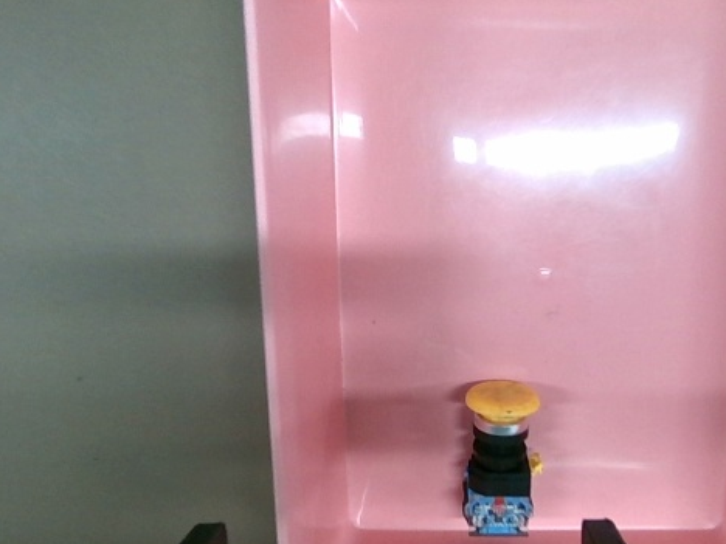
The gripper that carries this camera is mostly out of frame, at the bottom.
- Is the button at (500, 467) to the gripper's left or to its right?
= right
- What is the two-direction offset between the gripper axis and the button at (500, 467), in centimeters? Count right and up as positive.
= 4, -4
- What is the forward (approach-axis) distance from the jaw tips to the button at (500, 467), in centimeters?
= 15
